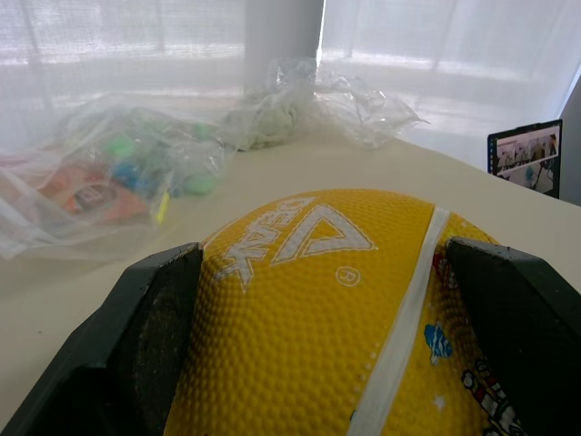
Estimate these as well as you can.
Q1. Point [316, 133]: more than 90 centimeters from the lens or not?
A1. no

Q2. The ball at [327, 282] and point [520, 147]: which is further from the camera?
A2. point [520, 147]

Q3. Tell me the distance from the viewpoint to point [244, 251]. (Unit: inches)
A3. 4.0

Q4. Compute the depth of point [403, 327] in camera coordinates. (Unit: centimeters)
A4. 8.0

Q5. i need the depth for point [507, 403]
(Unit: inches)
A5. 2.9

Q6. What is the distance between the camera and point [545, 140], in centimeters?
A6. 83.1

